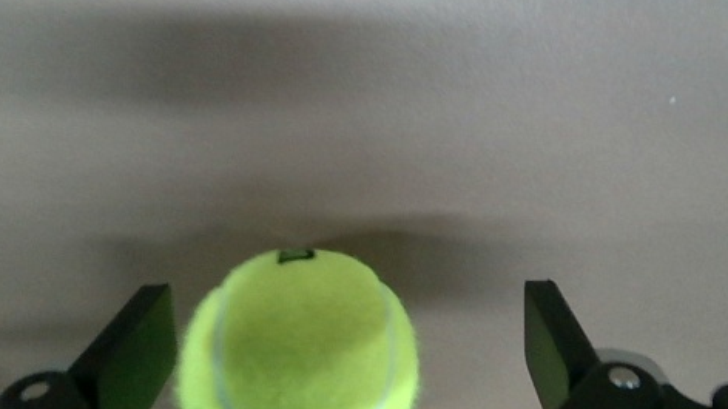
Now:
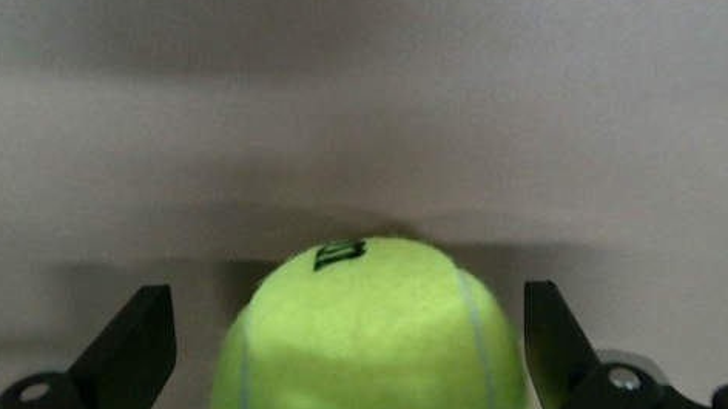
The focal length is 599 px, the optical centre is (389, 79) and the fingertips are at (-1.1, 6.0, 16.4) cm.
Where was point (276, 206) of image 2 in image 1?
[271, 207]
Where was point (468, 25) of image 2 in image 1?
[443, 68]
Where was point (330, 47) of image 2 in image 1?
[319, 86]
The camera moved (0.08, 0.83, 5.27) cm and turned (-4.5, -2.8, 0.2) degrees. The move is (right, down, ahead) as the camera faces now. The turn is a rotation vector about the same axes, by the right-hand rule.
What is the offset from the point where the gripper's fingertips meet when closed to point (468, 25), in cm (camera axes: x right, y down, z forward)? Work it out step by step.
In image 1: (443, 68)
Lens distortion: small
Corrected for the turn = (443, 68) rotated by (4.5, 2.8, -0.2) degrees = (473, 20)
Parallax in x = 473 − 468 = 5 px, too small to triangulate
Depth by eye ≈ 14.9 cm
Right of the camera = (x − centre x) × depth ÷ focal length = (468 − 389) × 14.9 ÷ 599 = 2.0 cm
Down from the camera = (y − centre y) × depth ÷ focal length = (25 − 79) × 14.9 ÷ 599 = -1.3 cm
Offset = (right, down, depth) − fingertips = (2.0, -1.3, 14.9) − (-1.1, 6.0, 16.4) = (3.1, -7.3, -1.5) cm
Between the fingers? no
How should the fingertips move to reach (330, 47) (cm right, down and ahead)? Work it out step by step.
In image 1: (319, 86)
Lens distortion: small
Corrected for the turn = (319, 86) rotated by (4.5, 2.8, -0.2) degrees = (348, 39)
Parallax in x = 348 − 330 = 18 px
Pixels from centre = 348 − 389 = -41 px
Depth = (focal length × move right − pixels from centre × move ahead) ÷ parallax = (599 × 0.08 − (-41) × 5.27) ÷ 18 = (47.92 − (-216.07)) ÷ 18 = 263.99 ÷ 18 = 14.7 cm
Right of the camera = (x − centre x) × depth ÷ focal length = (330 − 389) × 14.7 ÷ 599 = -1.4 cm
Down from the camera = (y − centre y) × depth ÷ focal length = (47 − 79) × 14.7 ÷ 599 = -0.8 cm
Offset = (right, down, depth) − fingertips = (-1.4, -0.8, 14.7) − (-1.1, 6.0, 16.4) = (-0.3, -6.8, -1.7) cm
Between the fingers? no
